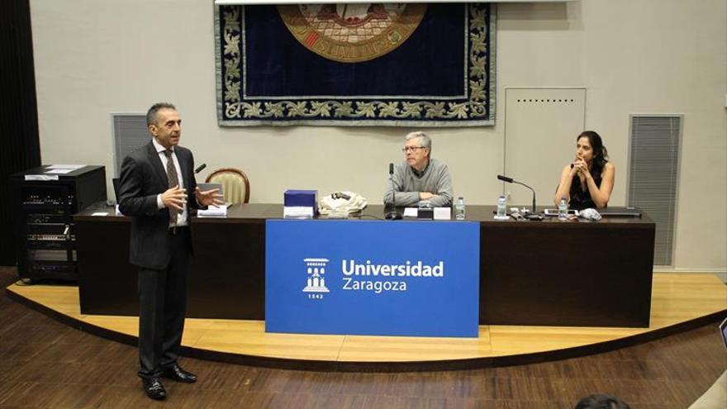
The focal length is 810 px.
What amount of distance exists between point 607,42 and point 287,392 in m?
4.04

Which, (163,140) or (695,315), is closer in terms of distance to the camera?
(163,140)

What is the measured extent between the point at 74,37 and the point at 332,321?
371 cm

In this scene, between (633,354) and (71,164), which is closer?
(633,354)

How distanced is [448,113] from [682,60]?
1964 millimetres

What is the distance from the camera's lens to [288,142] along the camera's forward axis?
703cm

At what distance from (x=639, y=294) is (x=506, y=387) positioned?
4.16 feet

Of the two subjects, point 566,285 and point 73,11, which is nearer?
point 566,285

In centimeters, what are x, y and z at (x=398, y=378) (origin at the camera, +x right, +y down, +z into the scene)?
(20, 101, 468)

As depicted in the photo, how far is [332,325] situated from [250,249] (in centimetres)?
74

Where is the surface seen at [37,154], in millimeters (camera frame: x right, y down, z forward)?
(-2936, -454, 7254)

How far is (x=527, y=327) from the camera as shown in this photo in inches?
207

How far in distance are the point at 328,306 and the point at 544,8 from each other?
320cm

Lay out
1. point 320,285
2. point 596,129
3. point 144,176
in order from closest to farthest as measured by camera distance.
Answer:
point 144,176 → point 320,285 → point 596,129

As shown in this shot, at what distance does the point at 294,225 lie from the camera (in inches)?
203

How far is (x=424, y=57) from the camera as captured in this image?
264 inches

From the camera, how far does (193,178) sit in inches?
183

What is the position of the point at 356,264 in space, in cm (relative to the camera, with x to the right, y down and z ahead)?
(-4, 39, 514)

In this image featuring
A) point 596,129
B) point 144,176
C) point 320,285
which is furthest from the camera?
point 596,129

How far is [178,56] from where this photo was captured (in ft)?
22.9

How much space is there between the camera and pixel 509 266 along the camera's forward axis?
5227 millimetres

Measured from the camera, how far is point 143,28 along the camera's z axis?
6969 mm

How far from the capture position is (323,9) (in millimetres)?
6703
